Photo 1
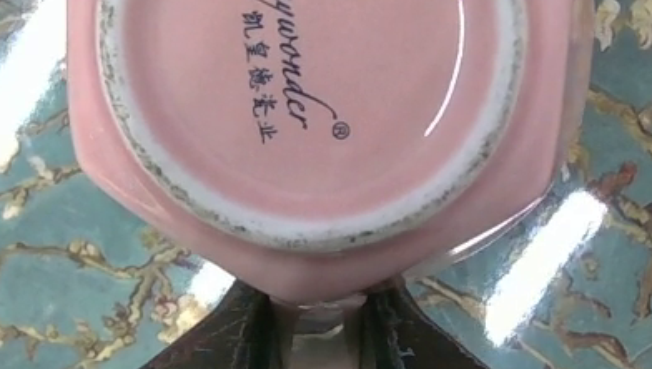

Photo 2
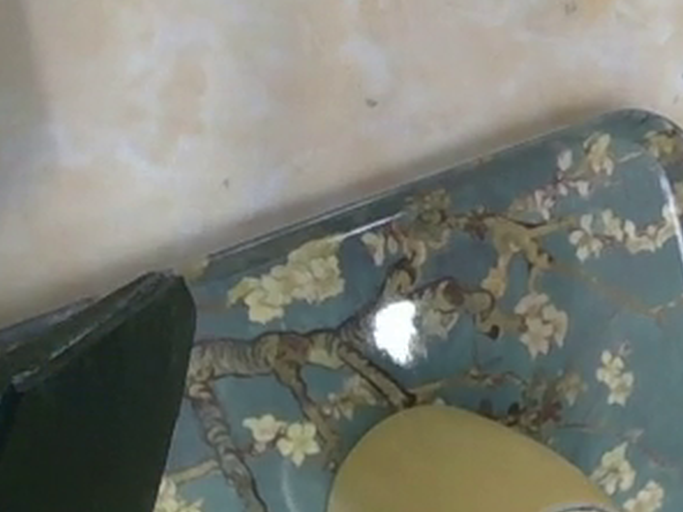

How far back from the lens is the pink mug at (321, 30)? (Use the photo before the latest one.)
7.7 cm or so.

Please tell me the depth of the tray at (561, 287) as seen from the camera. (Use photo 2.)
Close to 41.0 cm.

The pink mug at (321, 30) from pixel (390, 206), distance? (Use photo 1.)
Just about 2.0 cm.

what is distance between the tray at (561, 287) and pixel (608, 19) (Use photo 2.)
Close to 11.8 cm.

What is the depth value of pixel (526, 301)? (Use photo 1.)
19.8 cm, roughly.

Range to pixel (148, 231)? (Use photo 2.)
It's 35.9 cm away.

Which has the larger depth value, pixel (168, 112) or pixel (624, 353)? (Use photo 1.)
My answer is pixel (624, 353).

